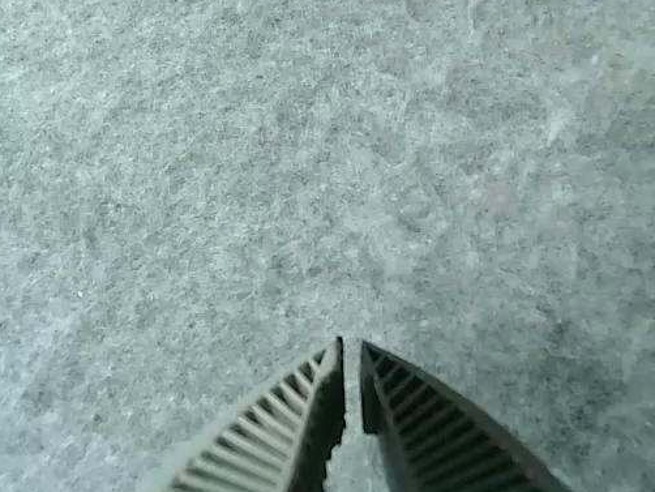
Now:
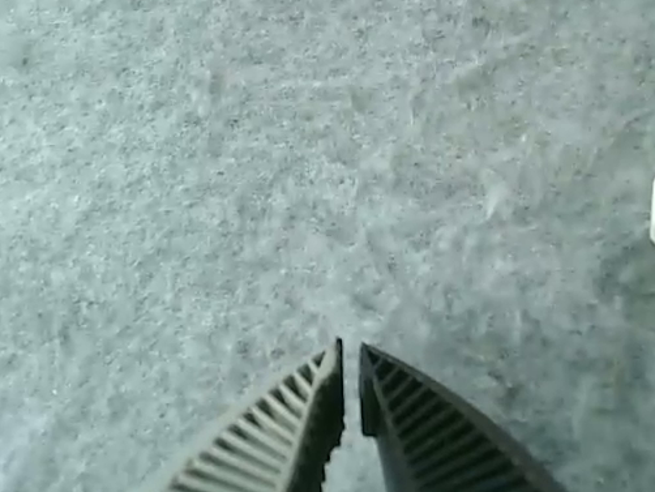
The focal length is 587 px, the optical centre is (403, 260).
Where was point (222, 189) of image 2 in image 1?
[260, 94]
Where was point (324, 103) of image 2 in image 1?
[375, 7]
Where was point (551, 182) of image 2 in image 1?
[621, 109]
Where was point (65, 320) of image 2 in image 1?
[91, 221]
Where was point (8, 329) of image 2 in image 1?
[31, 227]
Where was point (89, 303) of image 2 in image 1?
[116, 205]
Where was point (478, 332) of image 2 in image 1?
[529, 263]
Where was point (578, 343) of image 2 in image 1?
[637, 283]
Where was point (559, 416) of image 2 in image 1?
[609, 357]
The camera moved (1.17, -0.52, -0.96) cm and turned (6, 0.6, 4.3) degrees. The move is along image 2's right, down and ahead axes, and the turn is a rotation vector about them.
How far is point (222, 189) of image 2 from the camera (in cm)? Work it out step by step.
Match in image 1: (260, 94)
Lens distortion: small
Corrected for the turn = (260, 94) rotated by (-6, -0.6, -4.3) degrees = (247, 169)
Parallax in x = 247 - 222 = 25 px
Pixels from centre = 247 - 403 = -156 px
Depth = (focal length × move right - pixels from centre × move ahead) / parallax = (587 × 1.17 - (-156) × (-0.96)) / 25 = (686.79 - 149.76) / 25 = 537.03 / 25 = 21.5 cm
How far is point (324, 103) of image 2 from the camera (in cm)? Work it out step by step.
Match in image 1: (375, 7)
Lens distortion: small
Corrected for the turn = (375, 7) rotated by (-6, -0.6, -4.3) degrees = (354, 80)
Parallax in x = 354 - 324 = 30 px
Pixels from centre = 354 - 403 = -49 px
Depth = (focal length × move right - pixels from centre × move ahead) / parallax = (587 × 1.17 - (-49) × (-0.96)) / 30 = (686.79 - 47.04) / 30 = 639.75 / 30 = 21.3 cm
